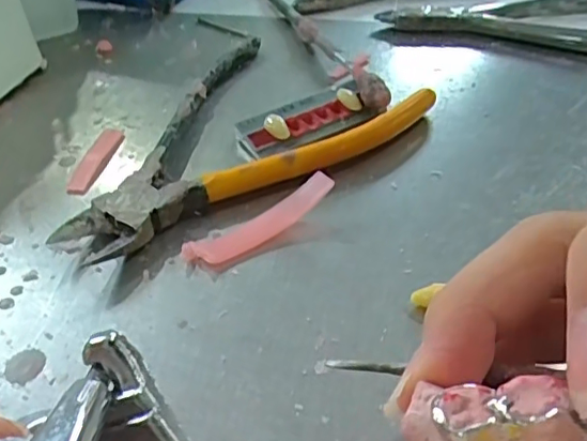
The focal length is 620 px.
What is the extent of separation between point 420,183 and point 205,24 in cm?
17.0

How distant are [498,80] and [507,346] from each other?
18.1cm

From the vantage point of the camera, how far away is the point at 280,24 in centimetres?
32.4

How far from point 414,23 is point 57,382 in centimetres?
23.4

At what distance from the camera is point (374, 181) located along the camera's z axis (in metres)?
0.22

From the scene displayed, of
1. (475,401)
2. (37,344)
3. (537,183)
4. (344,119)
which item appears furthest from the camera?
(344,119)

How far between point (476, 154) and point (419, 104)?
31mm

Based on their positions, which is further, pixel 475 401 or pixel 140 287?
pixel 140 287

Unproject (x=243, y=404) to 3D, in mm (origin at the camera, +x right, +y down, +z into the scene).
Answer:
(-13, 47, 159)

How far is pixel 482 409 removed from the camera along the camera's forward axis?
0.10 meters

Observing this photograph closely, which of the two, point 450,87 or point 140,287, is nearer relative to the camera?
point 140,287

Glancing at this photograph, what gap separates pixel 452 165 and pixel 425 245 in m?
0.05

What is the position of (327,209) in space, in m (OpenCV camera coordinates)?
(0.012, -0.004, 0.213)

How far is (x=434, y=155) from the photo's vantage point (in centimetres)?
23.2

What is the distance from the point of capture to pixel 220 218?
213 mm

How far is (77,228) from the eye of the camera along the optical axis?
20.1 centimetres

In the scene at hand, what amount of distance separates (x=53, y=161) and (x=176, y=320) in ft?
0.33

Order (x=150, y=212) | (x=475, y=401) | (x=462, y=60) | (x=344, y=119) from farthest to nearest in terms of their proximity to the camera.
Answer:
(x=462, y=60), (x=344, y=119), (x=150, y=212), (x=475, y=401)

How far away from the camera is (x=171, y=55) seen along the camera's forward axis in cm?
30.2

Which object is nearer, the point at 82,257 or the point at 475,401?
the point at 475,401

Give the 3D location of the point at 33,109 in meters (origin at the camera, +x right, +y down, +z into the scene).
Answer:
(-0.114, -0.049, 0.271)

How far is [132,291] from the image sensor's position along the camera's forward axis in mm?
191

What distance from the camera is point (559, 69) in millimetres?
281
